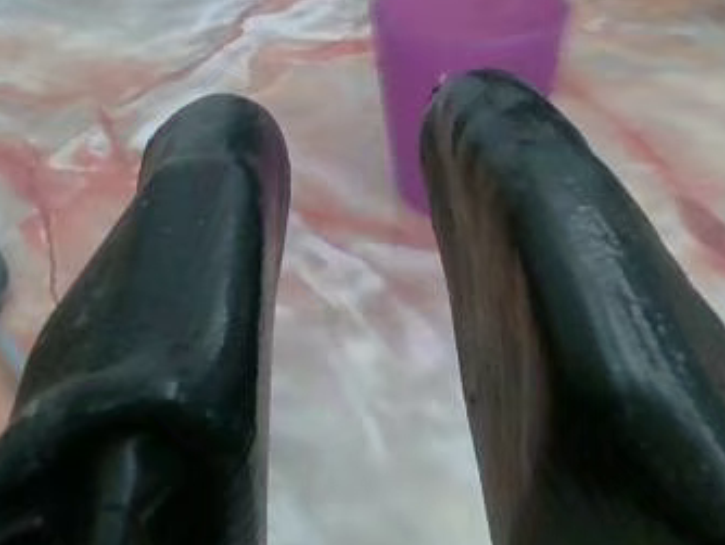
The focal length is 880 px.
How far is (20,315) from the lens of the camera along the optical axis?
0.303m

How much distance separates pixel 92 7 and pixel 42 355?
0.526 meters

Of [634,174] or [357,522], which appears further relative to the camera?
[634,174]

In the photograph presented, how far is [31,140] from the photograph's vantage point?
408 mm

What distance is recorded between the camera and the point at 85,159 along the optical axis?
39.0 centimetres

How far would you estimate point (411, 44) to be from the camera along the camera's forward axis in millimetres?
294

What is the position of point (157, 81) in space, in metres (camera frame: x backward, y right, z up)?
(-0.457, -0.110, 0.102)

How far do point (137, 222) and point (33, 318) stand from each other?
24.3 centimetres

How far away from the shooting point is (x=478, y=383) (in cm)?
9.3

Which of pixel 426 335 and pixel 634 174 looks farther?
pixel 634 174

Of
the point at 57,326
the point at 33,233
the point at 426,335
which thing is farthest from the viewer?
the point at 33,233

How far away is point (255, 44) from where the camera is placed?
489 mm

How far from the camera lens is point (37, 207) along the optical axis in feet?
1.180

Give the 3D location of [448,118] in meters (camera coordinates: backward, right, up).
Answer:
(-0.097, 0.009, 0.017)

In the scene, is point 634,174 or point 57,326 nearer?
point 57,326

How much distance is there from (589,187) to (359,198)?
28.4 cm

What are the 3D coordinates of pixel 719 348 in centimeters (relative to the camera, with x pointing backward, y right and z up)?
(-7.5, 3.0, -0.6)

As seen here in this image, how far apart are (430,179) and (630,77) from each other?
36.5 cm

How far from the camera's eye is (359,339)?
289mm

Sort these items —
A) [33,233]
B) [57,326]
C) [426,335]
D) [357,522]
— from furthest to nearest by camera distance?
[33,233], [426,335], [357,522], [57,326]

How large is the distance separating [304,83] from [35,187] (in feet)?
0.484

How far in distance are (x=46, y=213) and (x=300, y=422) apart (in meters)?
0.161

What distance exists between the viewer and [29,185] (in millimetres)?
373
